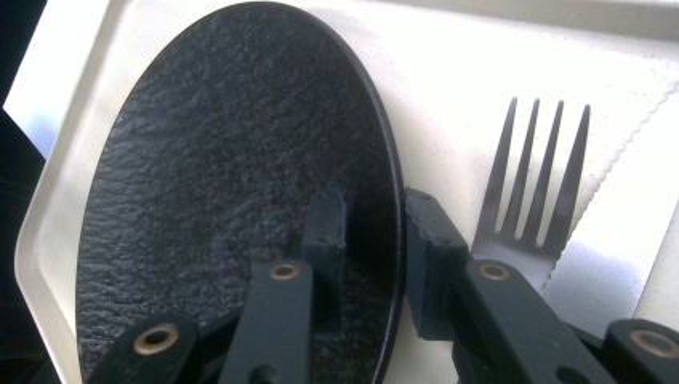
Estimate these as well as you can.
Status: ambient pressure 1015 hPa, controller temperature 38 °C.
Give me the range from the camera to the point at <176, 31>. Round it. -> 22 cm
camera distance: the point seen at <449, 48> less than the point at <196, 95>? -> Yep
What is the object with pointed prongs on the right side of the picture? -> It is a fork.
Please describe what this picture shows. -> The picture shows a dark gripper around the edge of a black oval object with a textured surface, which rests on a pale tray beside a fork.
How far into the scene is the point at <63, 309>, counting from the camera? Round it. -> 25 cm
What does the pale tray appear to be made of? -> It appears to be plastic.
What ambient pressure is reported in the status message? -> 1015 hPa.
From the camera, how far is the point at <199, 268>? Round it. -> 16 cm
